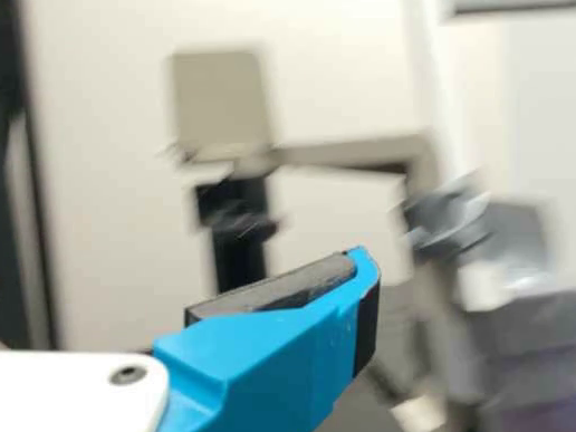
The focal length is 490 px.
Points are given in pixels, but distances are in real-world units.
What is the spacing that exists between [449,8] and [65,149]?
833 millimetres

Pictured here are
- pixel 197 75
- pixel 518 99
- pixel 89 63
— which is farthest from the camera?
pixel 89 63

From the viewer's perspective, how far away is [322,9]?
94.6 cm

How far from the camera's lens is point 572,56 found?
625mm

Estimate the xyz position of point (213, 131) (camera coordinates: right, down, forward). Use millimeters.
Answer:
(-48, -55, 315)

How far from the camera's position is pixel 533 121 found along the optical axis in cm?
65.1

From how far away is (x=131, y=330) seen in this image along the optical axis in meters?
1.020

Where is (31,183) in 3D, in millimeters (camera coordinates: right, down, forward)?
(-508, -65, 994)

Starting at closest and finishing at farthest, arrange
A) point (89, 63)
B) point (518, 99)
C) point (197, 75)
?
point (197, 75) → point (518, 99) → point (89, 63)

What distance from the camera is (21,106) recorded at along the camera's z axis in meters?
0.981

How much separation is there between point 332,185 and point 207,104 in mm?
708

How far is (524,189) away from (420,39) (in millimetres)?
384

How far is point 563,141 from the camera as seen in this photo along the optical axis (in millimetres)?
626

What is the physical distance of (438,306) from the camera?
0.349 m

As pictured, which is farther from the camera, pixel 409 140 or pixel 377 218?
pixel 377 218

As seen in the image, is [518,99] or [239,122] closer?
[239,122]

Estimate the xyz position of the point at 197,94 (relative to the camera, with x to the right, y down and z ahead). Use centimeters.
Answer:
(-5.8, -7.9, 31.4)

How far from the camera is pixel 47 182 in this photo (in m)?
0.993

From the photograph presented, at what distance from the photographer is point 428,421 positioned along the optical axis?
14.31 inches

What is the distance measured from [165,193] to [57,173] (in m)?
0.213

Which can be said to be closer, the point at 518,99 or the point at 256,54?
the point at 256,54

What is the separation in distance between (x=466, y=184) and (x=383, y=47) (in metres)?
0.697

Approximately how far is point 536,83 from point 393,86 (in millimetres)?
345
